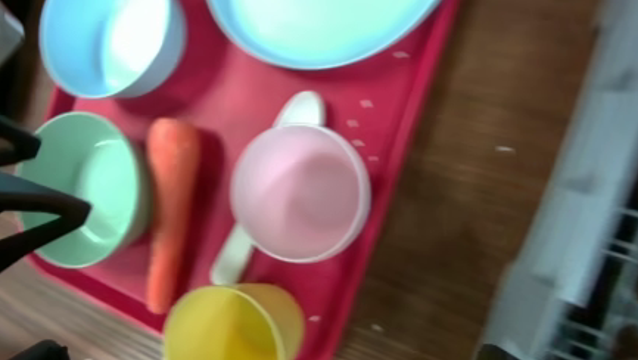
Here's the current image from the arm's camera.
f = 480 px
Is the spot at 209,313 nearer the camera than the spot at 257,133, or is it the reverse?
the spot at 209,313
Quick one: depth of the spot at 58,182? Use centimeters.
36.9 centimetres
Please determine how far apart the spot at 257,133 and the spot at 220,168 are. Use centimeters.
4.0 centimetres
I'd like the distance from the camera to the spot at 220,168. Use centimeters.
36.5 centimetres
